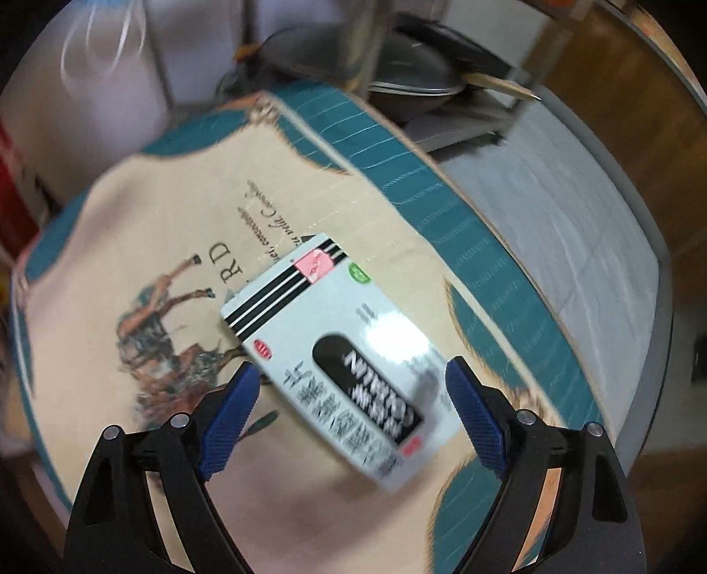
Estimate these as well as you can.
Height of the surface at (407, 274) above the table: 0.0 cm
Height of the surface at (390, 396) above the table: 1.7 cm
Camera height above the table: 14.2 cm
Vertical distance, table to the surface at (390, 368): 1.7 cm
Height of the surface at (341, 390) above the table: 1.7 cm
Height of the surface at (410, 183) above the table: 0.0 cm
